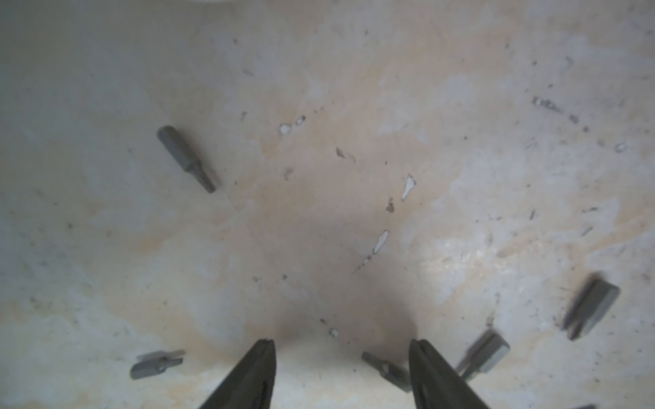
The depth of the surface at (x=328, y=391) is 10.3cm.
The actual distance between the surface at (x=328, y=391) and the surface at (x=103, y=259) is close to 11.0cm.
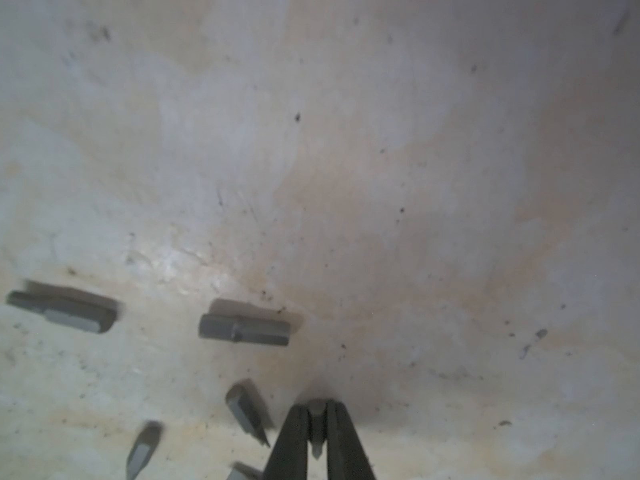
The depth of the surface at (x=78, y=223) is 6.8cm.
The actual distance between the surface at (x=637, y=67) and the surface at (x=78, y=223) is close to 13.8cm.
